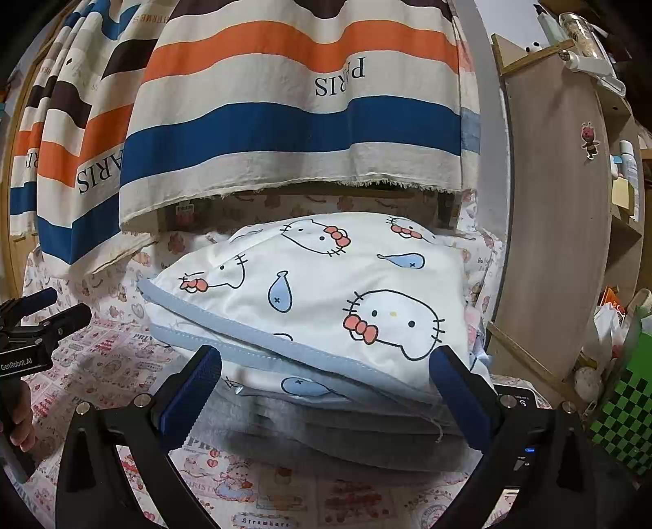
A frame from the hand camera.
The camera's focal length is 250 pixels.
If you stretched a string from the spot at (126,248) straight to the folded white cat-print pants at (326,293), how long would it be (centimetres)? Digits only. 37.9
Is the spot at (428,191) in front of the spot at (423,280), as seen from the camera? Return a boolean. False
Is the folded white cat-print pants at (326,293) more distant from the camera than 30cm? Return a boolean. False
